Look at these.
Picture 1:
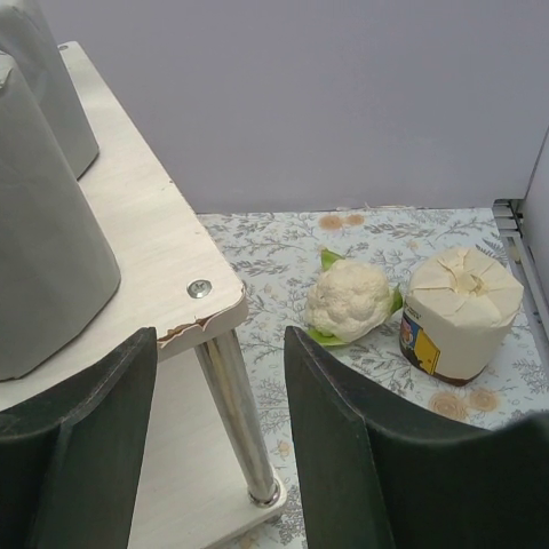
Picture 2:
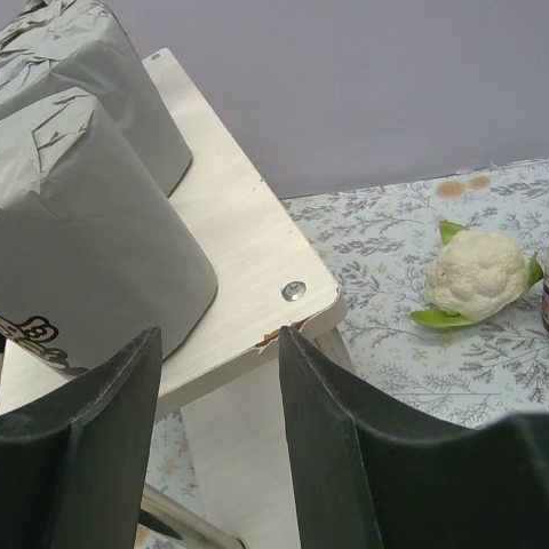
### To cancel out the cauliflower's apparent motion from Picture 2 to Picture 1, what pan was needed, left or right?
Left

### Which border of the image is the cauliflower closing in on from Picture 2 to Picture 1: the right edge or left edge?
Left edge

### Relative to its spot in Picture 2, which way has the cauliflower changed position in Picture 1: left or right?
Left

